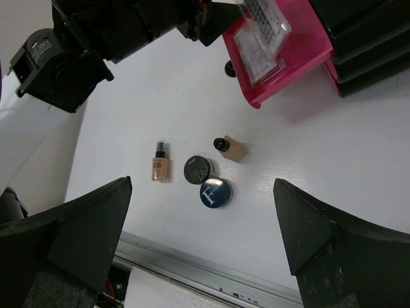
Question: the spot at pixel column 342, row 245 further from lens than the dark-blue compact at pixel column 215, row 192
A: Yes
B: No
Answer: B

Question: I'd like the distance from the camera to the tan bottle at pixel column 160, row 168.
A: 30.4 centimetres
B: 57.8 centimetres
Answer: B

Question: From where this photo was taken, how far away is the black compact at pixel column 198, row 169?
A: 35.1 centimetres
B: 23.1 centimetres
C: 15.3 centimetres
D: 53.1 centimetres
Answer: D

